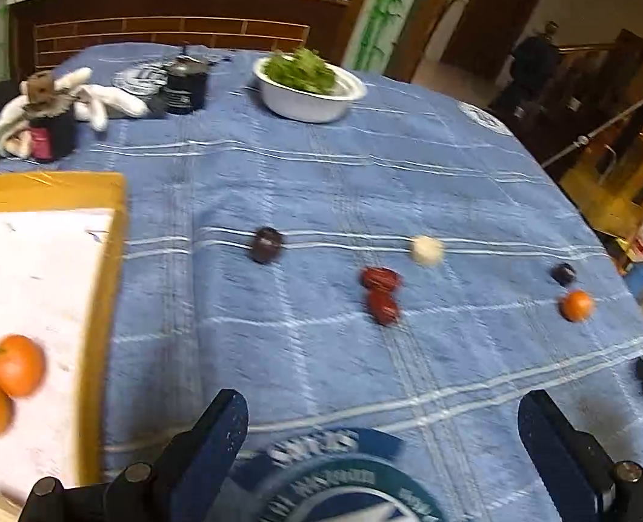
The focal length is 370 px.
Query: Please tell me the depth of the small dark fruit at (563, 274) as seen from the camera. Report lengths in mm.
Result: ~350 mm
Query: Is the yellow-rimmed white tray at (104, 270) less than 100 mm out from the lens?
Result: Nope
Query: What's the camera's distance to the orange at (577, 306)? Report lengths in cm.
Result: ~30 cm
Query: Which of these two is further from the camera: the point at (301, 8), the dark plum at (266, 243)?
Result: The point at (301, 8)
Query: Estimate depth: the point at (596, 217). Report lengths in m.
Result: ~1.72 m
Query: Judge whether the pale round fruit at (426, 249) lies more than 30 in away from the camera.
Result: Nope
